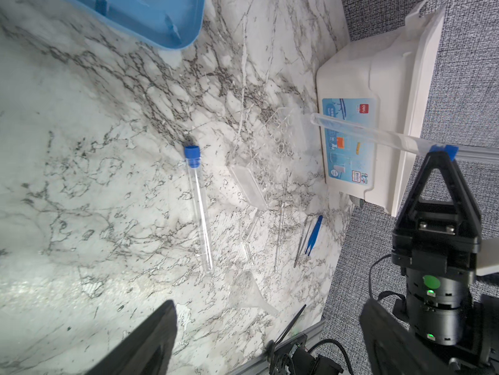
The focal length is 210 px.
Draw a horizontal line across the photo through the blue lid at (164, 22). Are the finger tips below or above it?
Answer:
Below.
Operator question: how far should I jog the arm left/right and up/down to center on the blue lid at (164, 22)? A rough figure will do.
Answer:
Left 86 mm; up 129 mm.
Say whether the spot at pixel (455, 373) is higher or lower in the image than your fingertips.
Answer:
Lower.
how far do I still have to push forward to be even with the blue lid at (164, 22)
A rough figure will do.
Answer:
160 mm.
